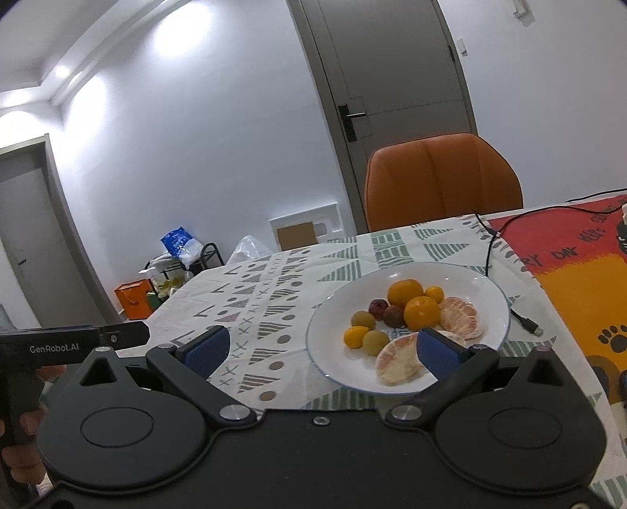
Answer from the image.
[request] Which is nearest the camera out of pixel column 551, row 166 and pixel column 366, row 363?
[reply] pixel column 366, row 363
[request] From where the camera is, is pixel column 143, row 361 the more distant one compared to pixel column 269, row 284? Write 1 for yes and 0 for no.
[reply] 0
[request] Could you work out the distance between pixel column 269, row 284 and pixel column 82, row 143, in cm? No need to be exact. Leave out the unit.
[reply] 268
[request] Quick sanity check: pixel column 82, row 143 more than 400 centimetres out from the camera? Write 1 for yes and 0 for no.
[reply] 0
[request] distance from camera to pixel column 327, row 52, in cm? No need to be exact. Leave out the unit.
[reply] 142
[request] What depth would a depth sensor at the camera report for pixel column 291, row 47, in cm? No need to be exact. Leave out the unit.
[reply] 143
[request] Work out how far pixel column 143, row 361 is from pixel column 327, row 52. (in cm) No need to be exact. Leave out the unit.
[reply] 185
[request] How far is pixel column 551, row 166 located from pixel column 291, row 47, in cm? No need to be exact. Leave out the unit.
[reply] 154
